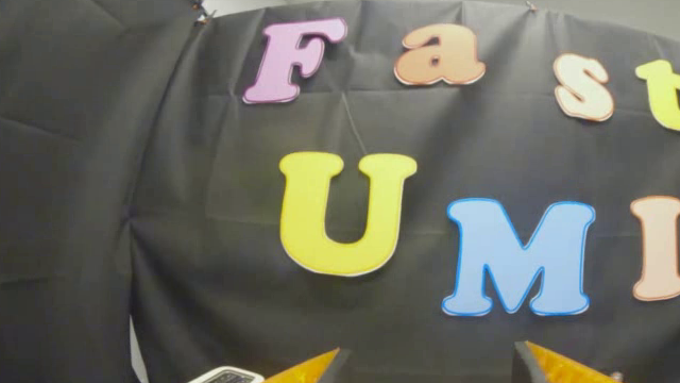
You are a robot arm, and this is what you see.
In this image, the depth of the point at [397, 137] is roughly 884 millimeters.
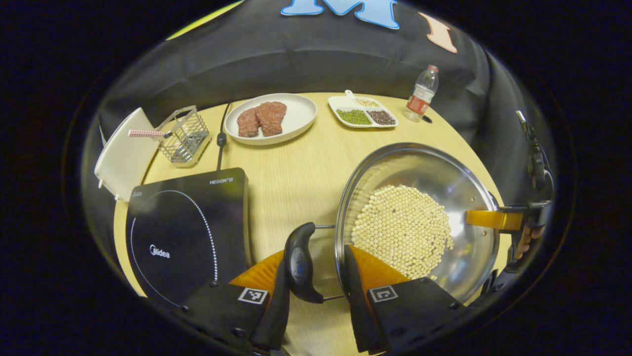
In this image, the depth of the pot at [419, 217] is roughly 201 millimeters.
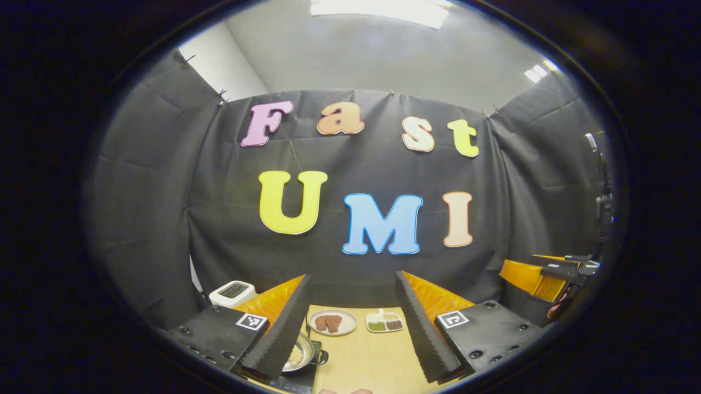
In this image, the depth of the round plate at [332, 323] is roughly 595 millimeters.
